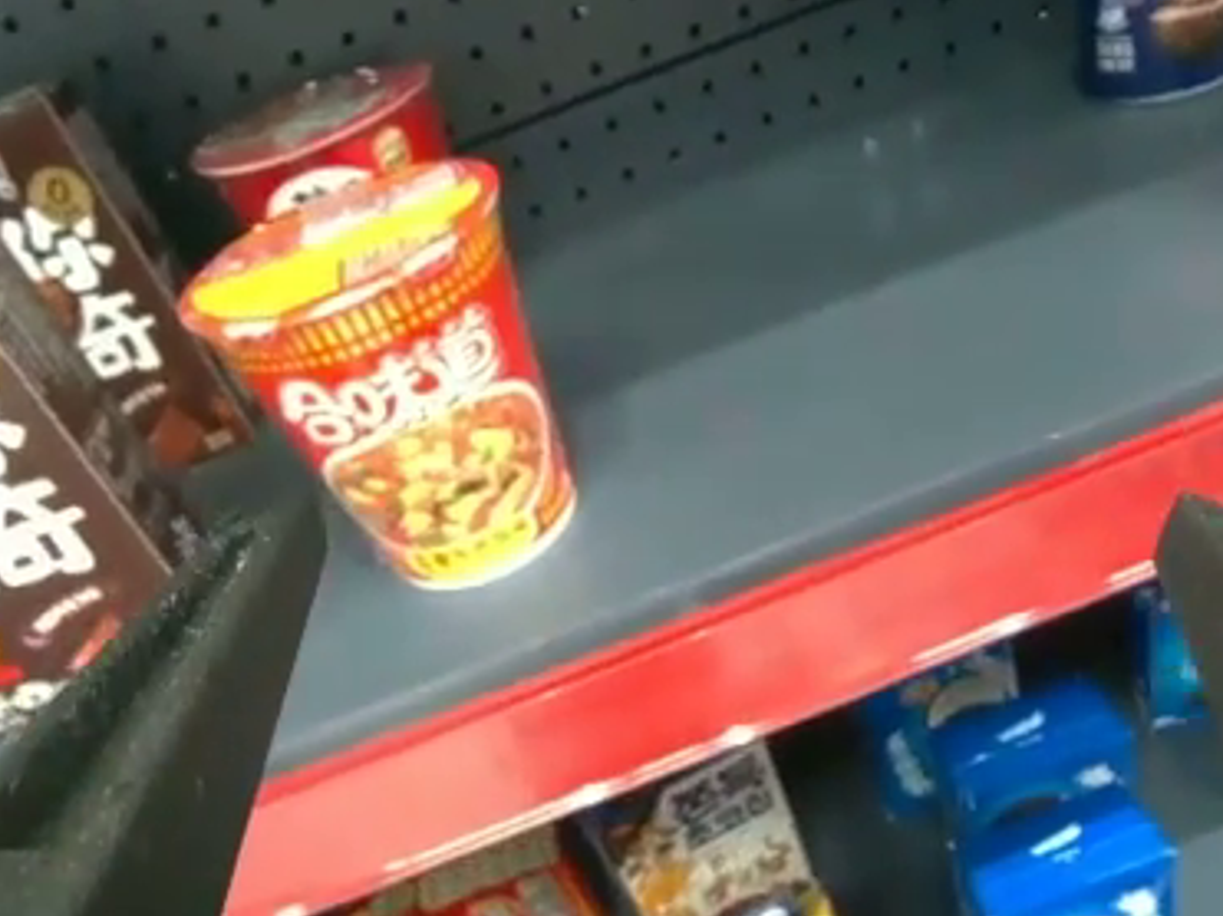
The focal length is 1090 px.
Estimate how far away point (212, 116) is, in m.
0.456
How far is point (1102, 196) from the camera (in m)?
0.415
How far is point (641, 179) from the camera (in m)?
0.518
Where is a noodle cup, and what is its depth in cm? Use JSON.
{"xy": [351, 304], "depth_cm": 26.0}
